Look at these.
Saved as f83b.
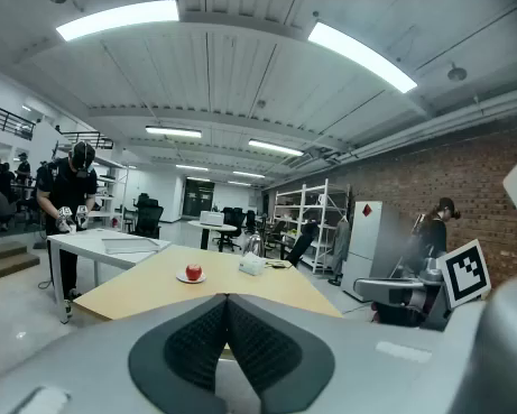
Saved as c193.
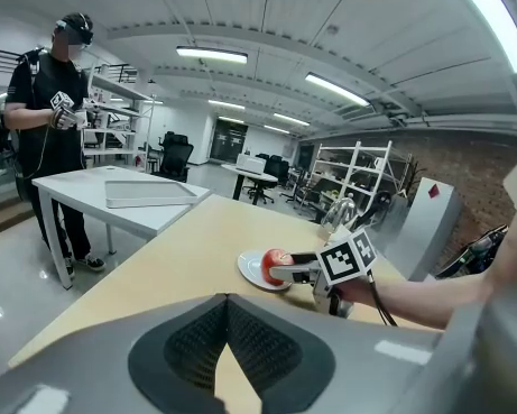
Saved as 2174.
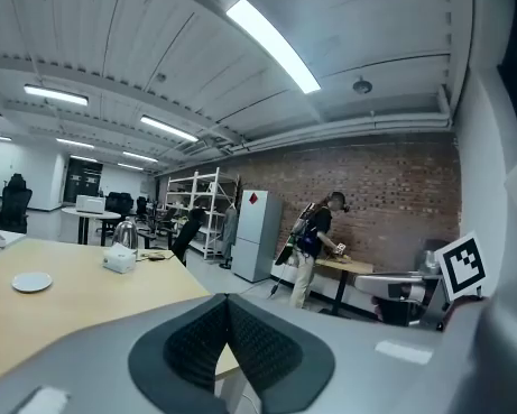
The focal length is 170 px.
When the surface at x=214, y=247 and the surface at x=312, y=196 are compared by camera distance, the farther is the surface at x=214, y=247.
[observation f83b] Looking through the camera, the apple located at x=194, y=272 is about 0.71 meters away.
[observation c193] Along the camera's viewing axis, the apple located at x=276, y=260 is 0.37 meters out.
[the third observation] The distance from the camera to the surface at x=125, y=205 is 3.33 meters.
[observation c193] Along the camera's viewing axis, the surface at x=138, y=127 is 3.22 meters out.
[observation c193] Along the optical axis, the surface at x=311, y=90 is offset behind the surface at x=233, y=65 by 0.51 meters.
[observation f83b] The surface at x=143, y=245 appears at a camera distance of 1.01 meters.
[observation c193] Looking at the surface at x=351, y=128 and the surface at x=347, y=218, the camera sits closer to the surface at x=347, y=218.
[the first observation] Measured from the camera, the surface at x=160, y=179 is 5.18 meters away.
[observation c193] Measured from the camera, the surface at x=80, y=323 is 0.13 meters away.
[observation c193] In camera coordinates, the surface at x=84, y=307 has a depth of 0.16 meters.
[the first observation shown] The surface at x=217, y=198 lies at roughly 5.99 meters from the camera.
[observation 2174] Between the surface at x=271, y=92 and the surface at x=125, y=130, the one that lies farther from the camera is the surface at x=125, y=130.
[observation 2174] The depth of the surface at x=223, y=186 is 4.23 meters.
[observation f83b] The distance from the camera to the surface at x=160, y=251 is 1.03 meters.
